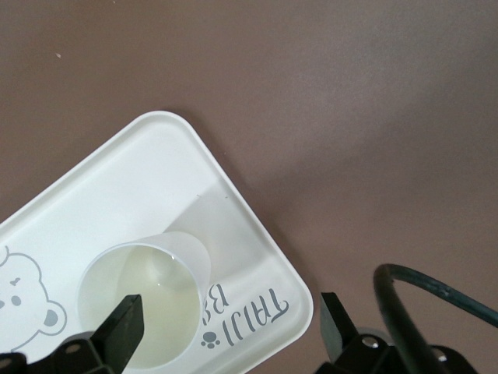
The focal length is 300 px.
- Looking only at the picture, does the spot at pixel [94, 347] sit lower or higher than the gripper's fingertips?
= lower
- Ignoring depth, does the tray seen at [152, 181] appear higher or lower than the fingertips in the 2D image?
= higher
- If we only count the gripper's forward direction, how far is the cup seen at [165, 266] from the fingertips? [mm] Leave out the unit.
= 91
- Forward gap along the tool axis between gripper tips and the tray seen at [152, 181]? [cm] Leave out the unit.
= 9.6
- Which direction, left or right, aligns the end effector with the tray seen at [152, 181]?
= left
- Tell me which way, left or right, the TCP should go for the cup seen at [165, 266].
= left
